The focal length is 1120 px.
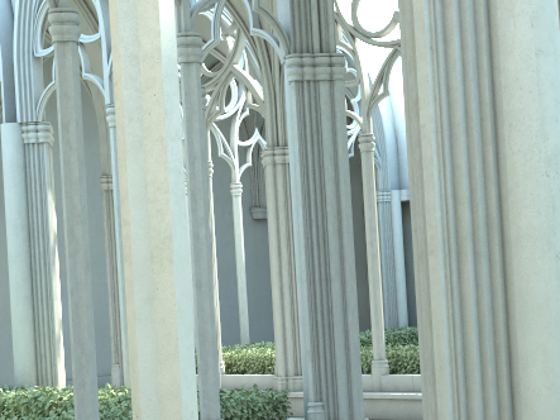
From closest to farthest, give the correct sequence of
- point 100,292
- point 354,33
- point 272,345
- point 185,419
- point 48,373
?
point 185,419, point 48,373, point 354,33, point 272,345, point 100,292

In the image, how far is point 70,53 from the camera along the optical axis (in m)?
8.63

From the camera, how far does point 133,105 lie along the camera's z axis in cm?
298

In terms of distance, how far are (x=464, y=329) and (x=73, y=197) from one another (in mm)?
5093

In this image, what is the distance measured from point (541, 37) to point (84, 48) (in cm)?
978

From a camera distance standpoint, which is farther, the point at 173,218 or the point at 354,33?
the point at 354,33

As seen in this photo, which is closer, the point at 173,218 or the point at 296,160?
the point at 173,218

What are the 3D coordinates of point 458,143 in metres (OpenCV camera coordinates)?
(0.64, -0.24, 4.04)

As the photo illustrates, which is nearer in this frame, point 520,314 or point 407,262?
point 520,314

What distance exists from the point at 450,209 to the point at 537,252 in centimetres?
35

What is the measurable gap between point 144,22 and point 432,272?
1.53 m

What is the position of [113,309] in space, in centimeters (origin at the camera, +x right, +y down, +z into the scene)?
(-288, 172, 1954)

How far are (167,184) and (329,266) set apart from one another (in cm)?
764

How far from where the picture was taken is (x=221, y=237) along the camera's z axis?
2760 cm

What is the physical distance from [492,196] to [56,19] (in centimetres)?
537

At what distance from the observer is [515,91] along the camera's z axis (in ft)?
13.2

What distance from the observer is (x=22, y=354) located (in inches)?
531

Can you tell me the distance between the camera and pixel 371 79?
2551 cm

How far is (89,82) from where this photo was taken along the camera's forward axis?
1981cm

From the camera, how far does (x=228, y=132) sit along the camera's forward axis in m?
28.1

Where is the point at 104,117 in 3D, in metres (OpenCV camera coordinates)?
(-3.03, -1.59, 19.77)

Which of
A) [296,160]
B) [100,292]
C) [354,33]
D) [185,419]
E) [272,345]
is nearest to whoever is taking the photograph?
[185,419]

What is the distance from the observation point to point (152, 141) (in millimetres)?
2978
